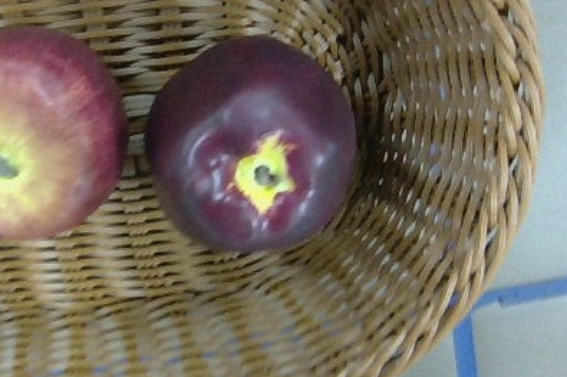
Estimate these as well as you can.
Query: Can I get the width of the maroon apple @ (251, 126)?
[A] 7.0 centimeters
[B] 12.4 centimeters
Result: [A] 7.0 centimeters
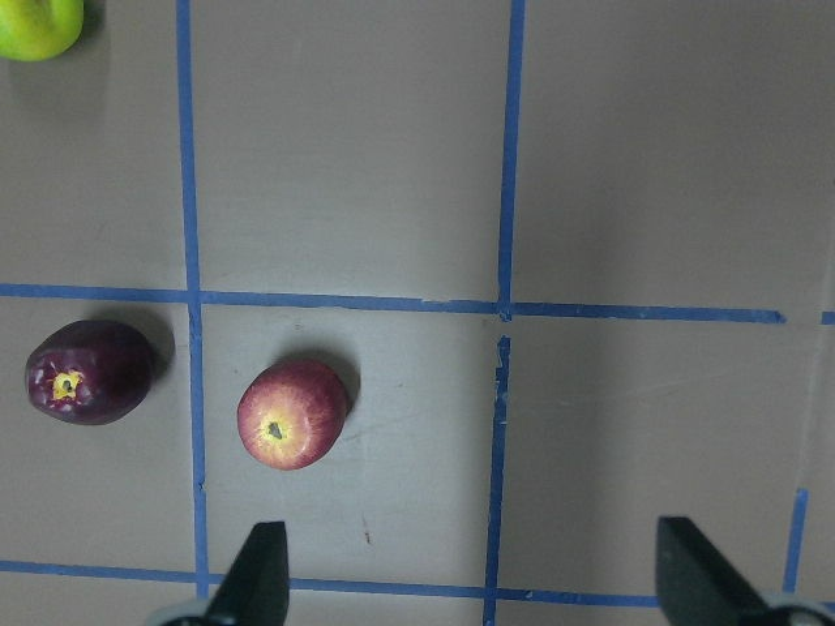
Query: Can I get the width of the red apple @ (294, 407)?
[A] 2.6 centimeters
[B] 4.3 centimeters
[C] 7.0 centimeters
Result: [C] 7.0 centimeters
